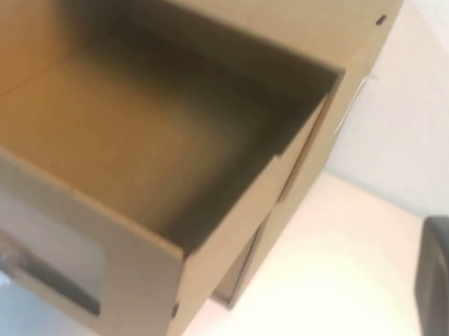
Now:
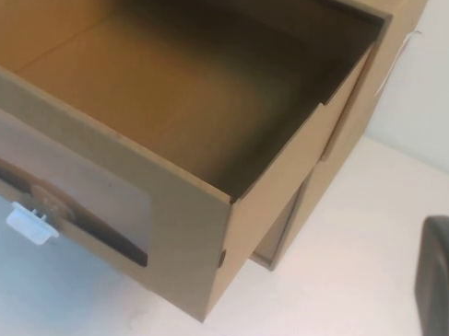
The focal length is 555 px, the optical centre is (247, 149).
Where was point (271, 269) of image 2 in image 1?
[229, 308]
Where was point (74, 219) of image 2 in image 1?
[26, 266]
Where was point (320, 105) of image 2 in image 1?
[275, 157]
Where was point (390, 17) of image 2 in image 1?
[343, 70]
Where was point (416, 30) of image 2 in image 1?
[371, 75]
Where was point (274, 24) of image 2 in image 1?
[235, 66]
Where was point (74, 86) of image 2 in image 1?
[32, 127]
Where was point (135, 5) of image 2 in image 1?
[98, 44]
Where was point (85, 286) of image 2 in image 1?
[38, 330]
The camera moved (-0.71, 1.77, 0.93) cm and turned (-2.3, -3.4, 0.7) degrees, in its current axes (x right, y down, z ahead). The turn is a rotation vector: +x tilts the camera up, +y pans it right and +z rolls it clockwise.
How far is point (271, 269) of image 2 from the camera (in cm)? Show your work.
In image 1: (229, 308)
Lens distortion: small
Without the rotation = (229, 308) rotated by (2.3, 3.4, -0.7) degrees = (264, 284)
Disparity in y = 284 - 269 = 15 px
Pixels from centre = 284 - 149 = 135 px
Depth = (focal length * move down - pixels from centre * move ahead) / disparity = (555 * 1.77 - 135 * 0.93) / 15 = (982.35 - 125.55) / 15 = 856.8 / 15 = 57.1 cm
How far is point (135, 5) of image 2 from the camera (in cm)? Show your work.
In image 1: (98, 44)
Lens distortion: small
Without the rotation = (98, 44) rotated by (2.3, 3.4, -0.7) degrees = (130, 24)
Disparity in y = 24 - 5 = 19 px
Pixels from centre = 24 - 149 = -125 px
Depth = (focal length * move down - pixels from centre * move ahead) / disparity = (555 * 1.77 - (-125) * 0.93) / 19 = (982.35 - (-116.25)) / 19 = 1098.6 / 19 = 57.8 cm
